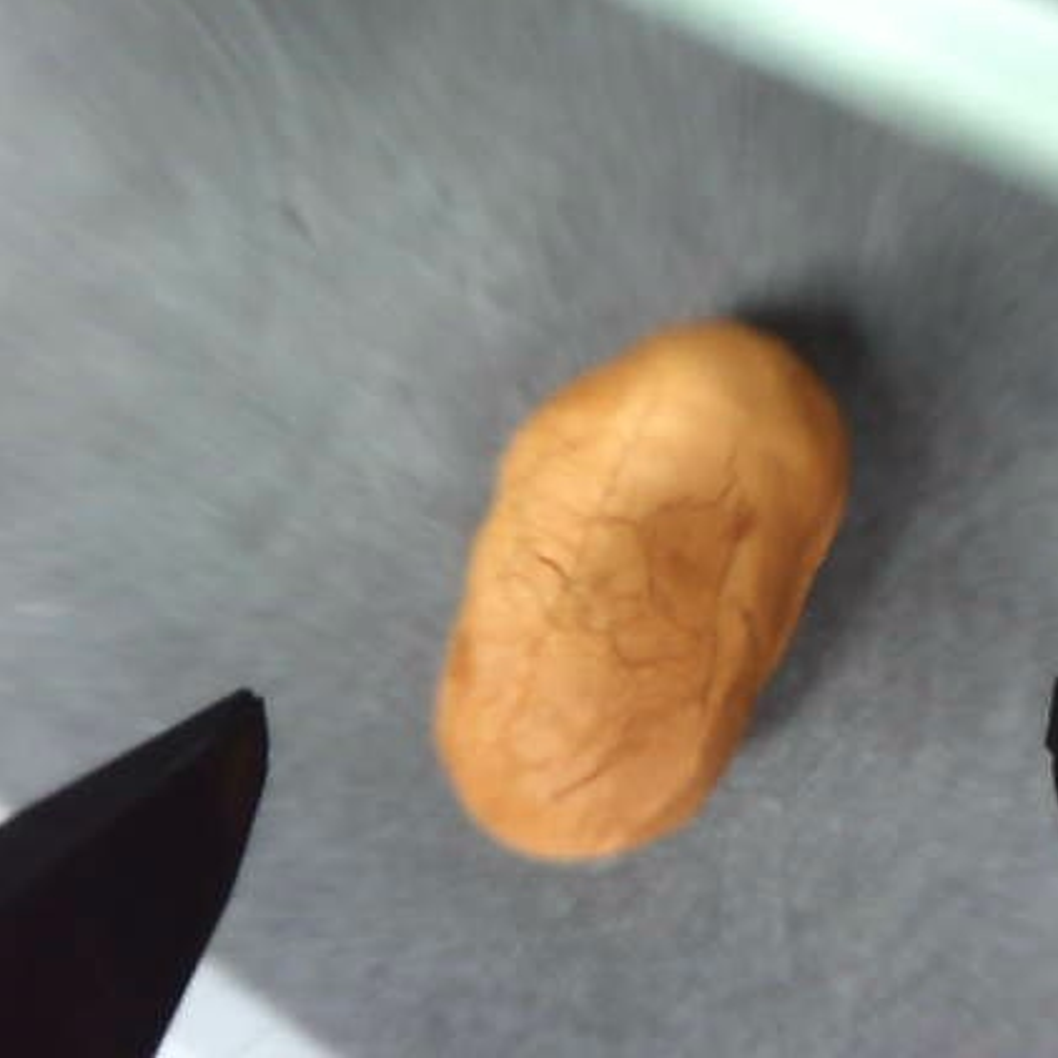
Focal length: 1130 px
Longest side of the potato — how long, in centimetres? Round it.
9
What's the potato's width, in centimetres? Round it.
5
